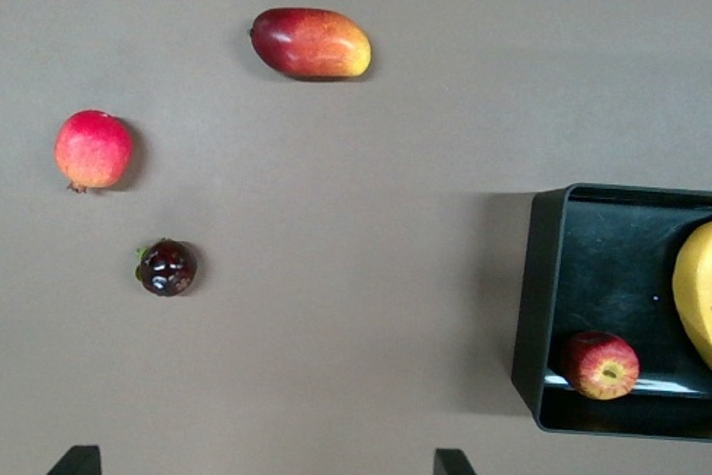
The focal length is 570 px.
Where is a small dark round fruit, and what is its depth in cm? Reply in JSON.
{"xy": [167, 266], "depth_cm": 58.8}
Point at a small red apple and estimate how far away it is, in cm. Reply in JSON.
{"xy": [599, 363], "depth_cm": 57.2}
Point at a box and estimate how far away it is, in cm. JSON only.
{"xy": [603, 243], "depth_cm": 61.9}
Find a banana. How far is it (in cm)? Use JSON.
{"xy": [702, 254], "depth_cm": 57.5}
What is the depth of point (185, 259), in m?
0.597
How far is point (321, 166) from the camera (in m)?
0.617
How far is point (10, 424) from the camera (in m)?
0.670
